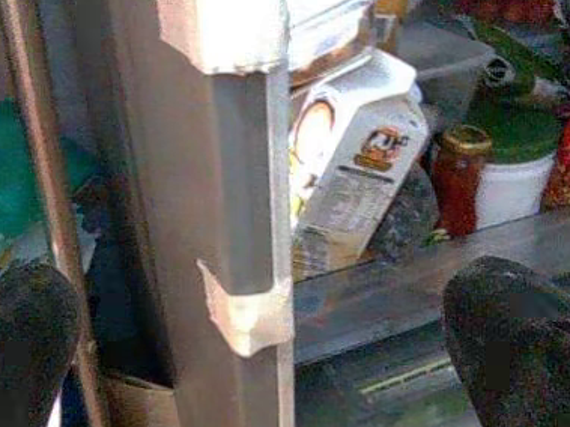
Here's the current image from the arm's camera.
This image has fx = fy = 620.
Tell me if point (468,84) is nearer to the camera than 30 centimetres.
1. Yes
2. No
2.

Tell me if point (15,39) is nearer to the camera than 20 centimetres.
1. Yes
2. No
2.

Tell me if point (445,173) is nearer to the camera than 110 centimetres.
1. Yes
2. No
1.

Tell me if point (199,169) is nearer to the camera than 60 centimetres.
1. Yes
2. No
1.

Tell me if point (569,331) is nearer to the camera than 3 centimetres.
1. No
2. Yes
1.

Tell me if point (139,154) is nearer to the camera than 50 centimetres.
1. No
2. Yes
2.

